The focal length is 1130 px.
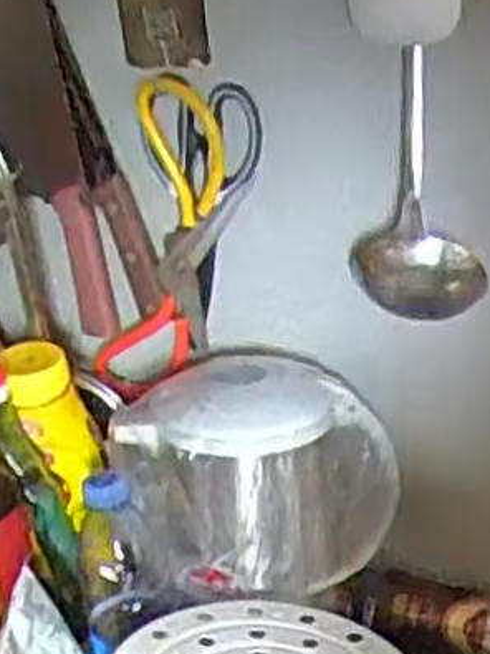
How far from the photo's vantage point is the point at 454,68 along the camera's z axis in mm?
874

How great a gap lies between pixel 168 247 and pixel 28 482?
215mm

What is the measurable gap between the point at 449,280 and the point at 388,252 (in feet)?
0.160

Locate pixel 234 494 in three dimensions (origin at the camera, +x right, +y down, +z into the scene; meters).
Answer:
(-0.008, 0.120, 0.798)

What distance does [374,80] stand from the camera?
35.38 inches

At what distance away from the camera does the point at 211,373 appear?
2.822ft

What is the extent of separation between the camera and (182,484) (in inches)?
31.42

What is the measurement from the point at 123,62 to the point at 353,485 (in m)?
0.369

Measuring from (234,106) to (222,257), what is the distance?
112 millimetres

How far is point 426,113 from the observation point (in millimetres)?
925

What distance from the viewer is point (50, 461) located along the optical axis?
2.785 ft

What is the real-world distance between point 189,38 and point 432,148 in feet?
0.779

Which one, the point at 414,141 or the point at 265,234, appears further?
the point at 414,141

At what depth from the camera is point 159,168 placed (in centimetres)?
88.6

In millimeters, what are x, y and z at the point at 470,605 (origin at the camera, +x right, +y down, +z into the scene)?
(184, 225, 898)

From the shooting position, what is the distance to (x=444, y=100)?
916mm

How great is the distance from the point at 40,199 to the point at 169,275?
12.1 cm

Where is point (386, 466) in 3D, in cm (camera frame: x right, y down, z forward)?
(11.2, 11.0, 88.8)

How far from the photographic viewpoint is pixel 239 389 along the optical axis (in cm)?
82.1

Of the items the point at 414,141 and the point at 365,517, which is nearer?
the point at 365,517
